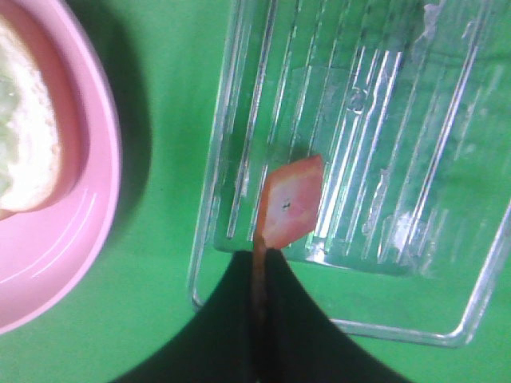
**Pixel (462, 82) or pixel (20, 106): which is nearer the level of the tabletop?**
Pixel (462, 82) is lower.

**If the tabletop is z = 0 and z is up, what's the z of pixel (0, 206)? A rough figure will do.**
It's 2 cm up.

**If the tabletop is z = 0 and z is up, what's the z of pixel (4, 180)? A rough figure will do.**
It's 2 cm up.

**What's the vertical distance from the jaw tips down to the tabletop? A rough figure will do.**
The tips are 9 cm up.

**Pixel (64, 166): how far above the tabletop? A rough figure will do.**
It's 2 cm up.

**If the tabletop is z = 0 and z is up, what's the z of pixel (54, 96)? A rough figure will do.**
It's 2 cm up.

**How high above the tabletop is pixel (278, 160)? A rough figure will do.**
It's 0 cm up.

